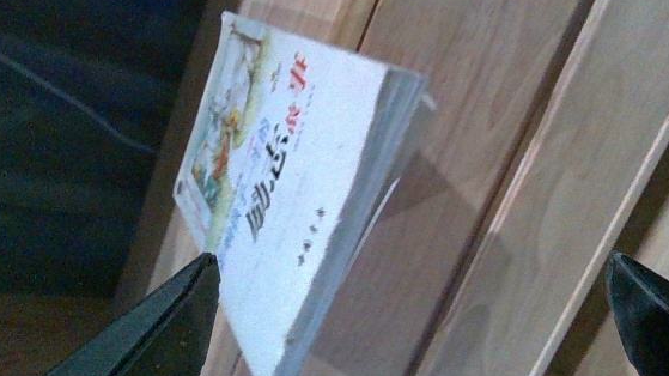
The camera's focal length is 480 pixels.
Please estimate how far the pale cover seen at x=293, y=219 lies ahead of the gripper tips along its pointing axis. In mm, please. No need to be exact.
81 millimeters
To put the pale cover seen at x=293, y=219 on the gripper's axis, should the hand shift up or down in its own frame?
down
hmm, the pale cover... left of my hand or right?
left
